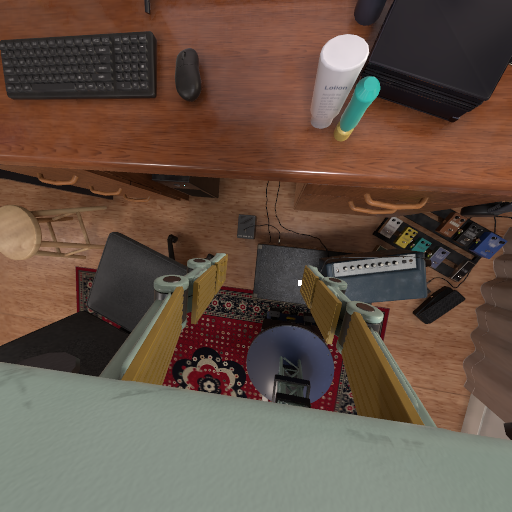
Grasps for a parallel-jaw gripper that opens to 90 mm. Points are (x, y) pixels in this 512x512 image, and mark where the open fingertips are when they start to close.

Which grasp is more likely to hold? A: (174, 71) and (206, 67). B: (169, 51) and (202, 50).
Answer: A

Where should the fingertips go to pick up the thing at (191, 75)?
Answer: [[174, 86], [209, 85]]

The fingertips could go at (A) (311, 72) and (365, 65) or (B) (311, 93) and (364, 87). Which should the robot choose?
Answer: A

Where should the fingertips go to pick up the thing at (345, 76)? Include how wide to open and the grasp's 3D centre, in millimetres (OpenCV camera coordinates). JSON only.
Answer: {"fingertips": [[309, 77], [368, 65]], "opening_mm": 88, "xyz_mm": [130, -290, 302]}

